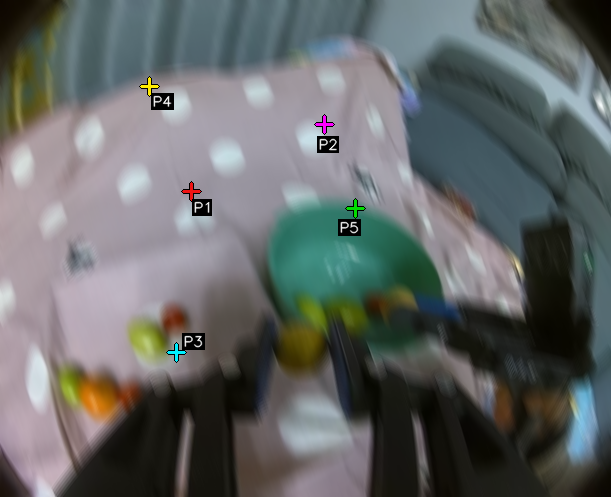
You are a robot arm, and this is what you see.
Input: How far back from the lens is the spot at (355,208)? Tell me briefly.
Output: Maybe 309 millimeters.
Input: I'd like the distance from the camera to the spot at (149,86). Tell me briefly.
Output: Close to 316 millimeters.
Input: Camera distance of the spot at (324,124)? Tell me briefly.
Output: I'd say 502 millimeters.
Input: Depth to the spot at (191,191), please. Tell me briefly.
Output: It's roughly 372 millimeters from the lens.
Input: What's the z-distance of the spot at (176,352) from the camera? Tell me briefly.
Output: The depth is 205 millimeters.
